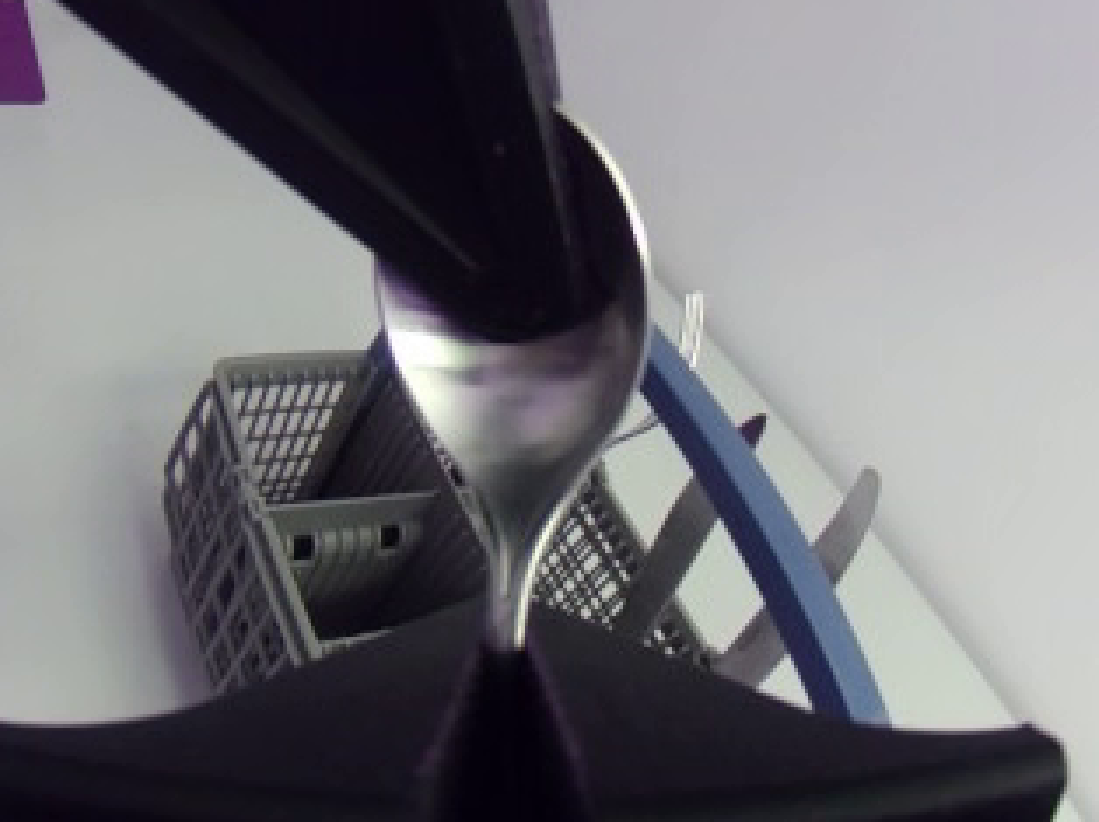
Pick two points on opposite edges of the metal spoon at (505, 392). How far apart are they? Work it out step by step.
Physical size ≈ 2.5 cm
Opposite edges: (426, 419), (645, 345)
Size in the image = sqrt((645 - 426)^2 + (419 - 345)^2) = 231 px
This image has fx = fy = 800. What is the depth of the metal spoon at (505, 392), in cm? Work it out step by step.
Distance from the camera = focal length * physical size / size in the image = 800 * 2.5 / 231 = 8.7 cm
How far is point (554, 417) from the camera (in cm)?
8.4
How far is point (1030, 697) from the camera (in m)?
0.582
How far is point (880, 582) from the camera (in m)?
0.618
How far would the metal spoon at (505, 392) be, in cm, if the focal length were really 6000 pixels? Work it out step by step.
Distance from the camera = focal length * physical size / size in the image = 6000 * 2.5 / 231 = 64.9 cm
